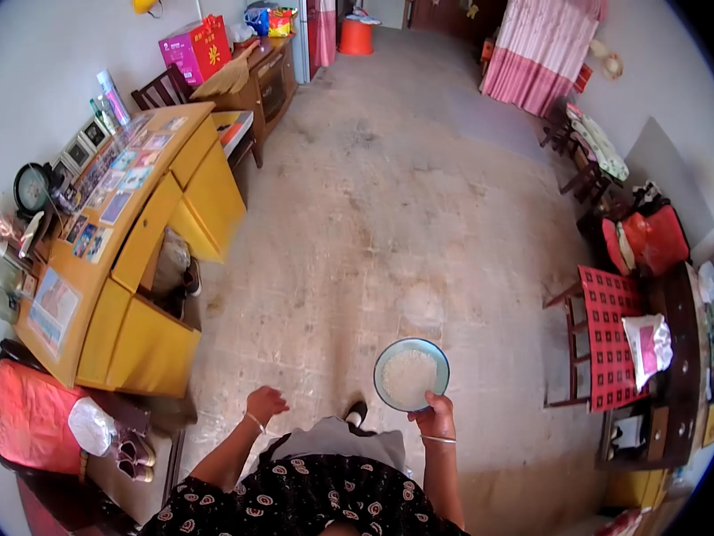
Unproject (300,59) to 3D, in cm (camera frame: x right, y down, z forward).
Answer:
(-50.3, -203.2, 208.0)

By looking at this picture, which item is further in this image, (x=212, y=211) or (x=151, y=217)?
(x=212, y=211)

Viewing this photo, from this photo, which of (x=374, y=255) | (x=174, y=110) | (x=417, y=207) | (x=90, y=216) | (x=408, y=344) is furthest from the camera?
(x=417, y=207)

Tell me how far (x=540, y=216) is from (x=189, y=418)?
2.852 metres

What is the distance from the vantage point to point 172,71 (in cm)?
104.7

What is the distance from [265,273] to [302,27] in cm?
224.7

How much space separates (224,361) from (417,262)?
48.51 inches

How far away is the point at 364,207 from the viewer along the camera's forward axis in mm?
1778

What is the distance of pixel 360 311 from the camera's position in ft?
4.793

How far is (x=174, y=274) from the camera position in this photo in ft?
3.979

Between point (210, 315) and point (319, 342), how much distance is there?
62.8 cm

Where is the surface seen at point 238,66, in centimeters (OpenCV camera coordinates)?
(-68.2, -122.4, 122.0)

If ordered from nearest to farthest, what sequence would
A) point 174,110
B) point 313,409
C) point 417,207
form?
point 174,110, point 313,409, point 417,207

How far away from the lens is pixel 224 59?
1.303m

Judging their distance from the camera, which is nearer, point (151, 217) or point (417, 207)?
point (151, 217)

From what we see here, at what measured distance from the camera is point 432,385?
44.7 centimetres

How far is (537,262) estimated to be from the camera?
1.723 m

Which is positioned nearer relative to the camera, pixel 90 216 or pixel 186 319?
pixel 90 216

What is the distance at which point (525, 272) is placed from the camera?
1.667 m

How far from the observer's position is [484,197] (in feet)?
6.425

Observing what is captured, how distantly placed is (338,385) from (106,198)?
4.319ft

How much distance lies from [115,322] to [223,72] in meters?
1.462

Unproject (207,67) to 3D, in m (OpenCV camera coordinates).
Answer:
(-0.877, -1.223, 1.155)
